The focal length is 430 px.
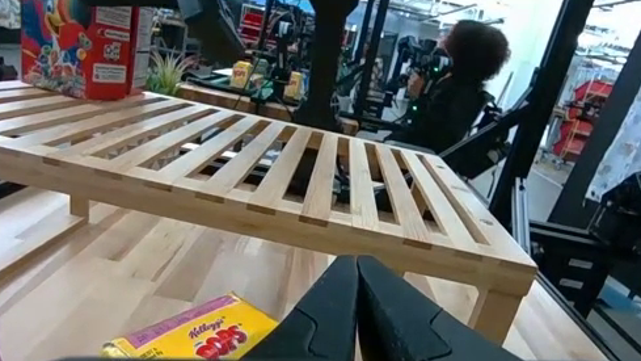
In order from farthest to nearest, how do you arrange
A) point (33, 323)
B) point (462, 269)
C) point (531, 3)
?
point (531, 3) → point (33, 323) → point (462, 269)

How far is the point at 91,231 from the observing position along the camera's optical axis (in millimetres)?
497

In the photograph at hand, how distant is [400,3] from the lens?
4131mm

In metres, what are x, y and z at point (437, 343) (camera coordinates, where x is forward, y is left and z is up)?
(0.062, -0.017, -0.024)

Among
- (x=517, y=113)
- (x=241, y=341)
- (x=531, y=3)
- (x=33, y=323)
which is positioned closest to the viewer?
(x=241, y=341)

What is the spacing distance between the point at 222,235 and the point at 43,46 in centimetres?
29.4

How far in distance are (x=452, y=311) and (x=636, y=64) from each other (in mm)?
3629

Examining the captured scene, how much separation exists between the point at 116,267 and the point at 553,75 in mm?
727

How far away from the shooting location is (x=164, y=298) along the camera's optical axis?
0.41 m

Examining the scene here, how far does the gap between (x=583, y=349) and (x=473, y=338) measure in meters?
0.51

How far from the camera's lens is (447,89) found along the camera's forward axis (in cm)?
205.0

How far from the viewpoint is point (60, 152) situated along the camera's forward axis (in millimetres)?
234

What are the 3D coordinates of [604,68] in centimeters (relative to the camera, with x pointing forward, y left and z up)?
(415.1, -277.5, 108.4)

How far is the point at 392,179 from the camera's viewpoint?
1.072ft

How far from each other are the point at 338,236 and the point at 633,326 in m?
2.58

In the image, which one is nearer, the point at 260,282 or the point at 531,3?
the point at 260,282

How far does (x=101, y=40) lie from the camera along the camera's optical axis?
35.5cm

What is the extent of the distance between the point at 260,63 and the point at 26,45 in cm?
189.4

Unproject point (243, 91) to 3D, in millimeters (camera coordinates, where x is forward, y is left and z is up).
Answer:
(2114, 380, 436)

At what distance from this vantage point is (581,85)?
4346mm

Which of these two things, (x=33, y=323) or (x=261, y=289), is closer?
(x=33, y=323)

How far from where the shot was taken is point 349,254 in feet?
0.75

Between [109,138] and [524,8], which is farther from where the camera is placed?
[524,8]
